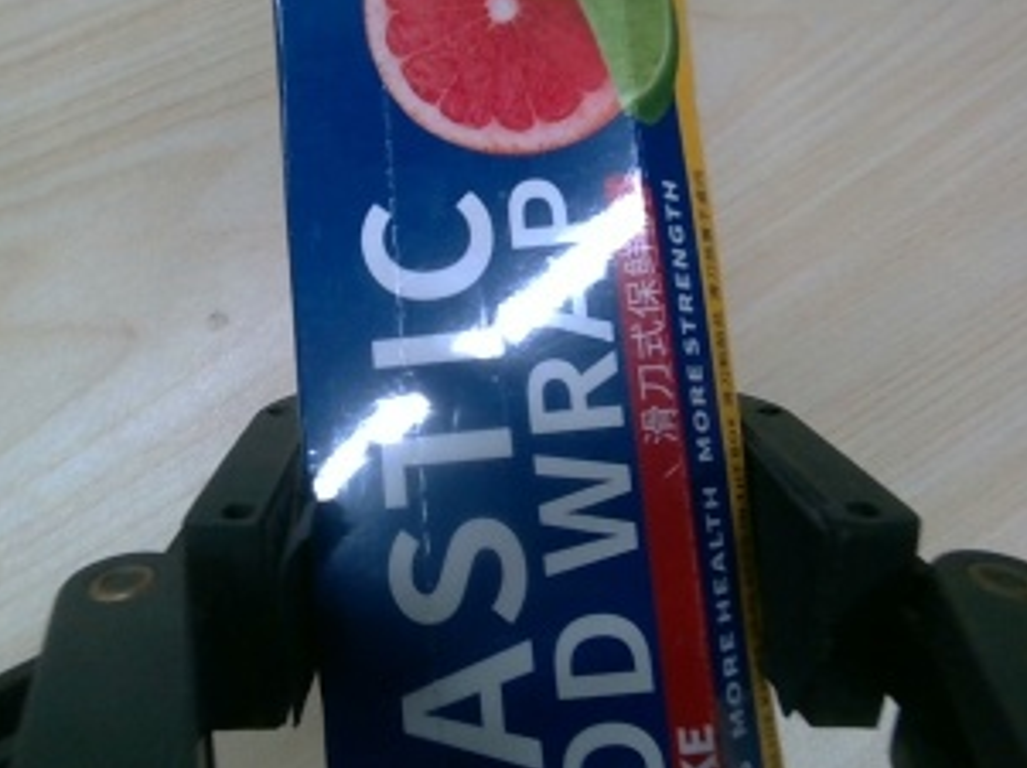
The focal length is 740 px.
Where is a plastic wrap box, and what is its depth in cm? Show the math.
Position in the image: (510, 503)
Endpoints: (300, 416), (725, 383)
Span in the image = √((725 − 300)² + (416 − 383)²) = 426 px
Physical span ≈ 4.1 cm
Distance from the camera = focal length × physical span / span in the image = 740 × 4.1 / 426 = 7.1 cm
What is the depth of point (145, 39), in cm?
13.3
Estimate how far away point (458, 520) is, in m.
0.070
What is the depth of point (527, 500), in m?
0.070
